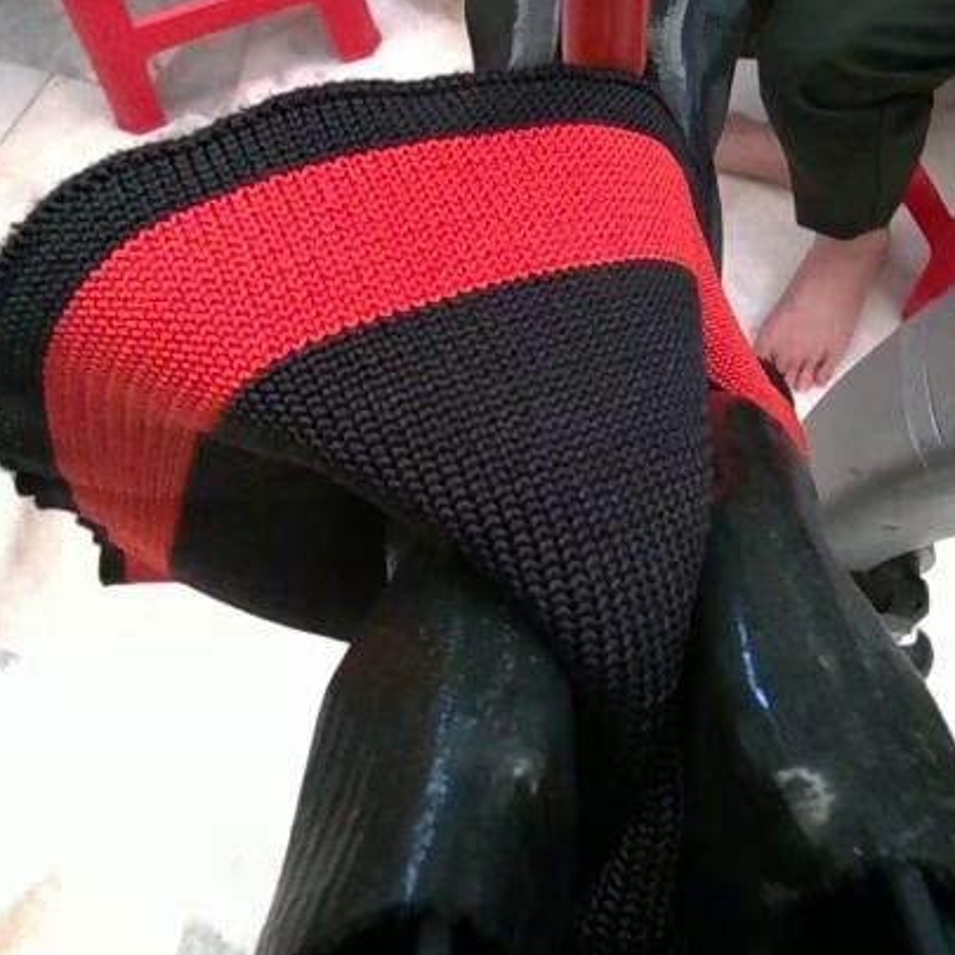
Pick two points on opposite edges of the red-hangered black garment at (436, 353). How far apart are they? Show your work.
Physical span ≈ 5.3 cm
Edges: (38, 205), (709, 455)
Span in pixels = √((709 - 38)² + (455 - 205)²) = 716 px
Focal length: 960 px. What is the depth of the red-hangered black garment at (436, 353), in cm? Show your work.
Distance from the camera = focal length × physical span / span in pixels = 960 × 5.3 / 716 = 7.1 cm
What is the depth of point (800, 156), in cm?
79.6
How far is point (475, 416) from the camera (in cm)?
6.3
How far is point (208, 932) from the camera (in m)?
0.794
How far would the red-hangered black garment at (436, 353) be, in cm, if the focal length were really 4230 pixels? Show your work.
Distance from the camera = focal length × physical span / span in pixels = 4230 × 5.3 / 716 = 31.3 cm
